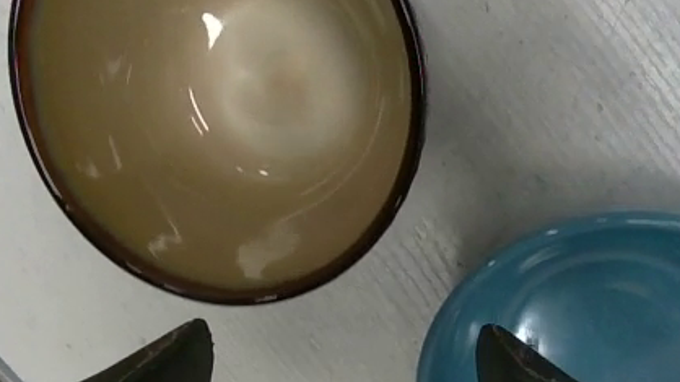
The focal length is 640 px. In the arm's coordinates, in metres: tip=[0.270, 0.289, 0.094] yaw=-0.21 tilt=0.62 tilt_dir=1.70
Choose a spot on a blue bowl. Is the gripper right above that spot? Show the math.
Blue bowl: at (671, 312)
Spot straight below the gripper: (405, 250)
Error right in the picture ≈ 0.088 m
Error up in the picture ≈ -0.013 m
Picture right, in the arm's axes = (cos(yaw), sin(yaw)) = (cos(-0.21), sin(-0.21)) = (0.978, -0.208)
Picture up, in the arm's axes = (-sin(yaw), cos(yaw)) = (0.208, 0.978)
Move = error right · picture right + error up · picture up = 0.088 · (0.978, -0.208) + (-0.013) · (0.208, 0.978) = (0.083, -0.031) m
Goal = tip + move = (0.270, 0.289) + (0.083, -0.031) = (0.353, 0.258) m
Length of the move = √(0.083² + (-0.031)²) = 0.089 m
Lined up (within 0.02 m)? 0.089 ≥ 0.02, so no
